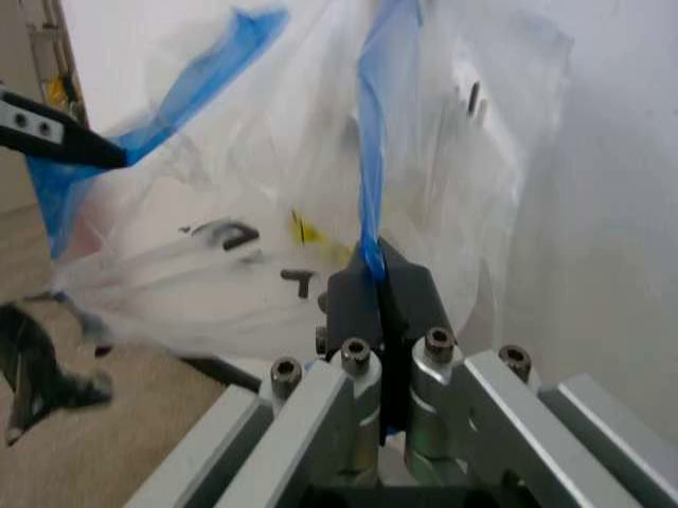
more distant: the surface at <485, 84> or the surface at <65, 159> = The surface at <485, 84>.
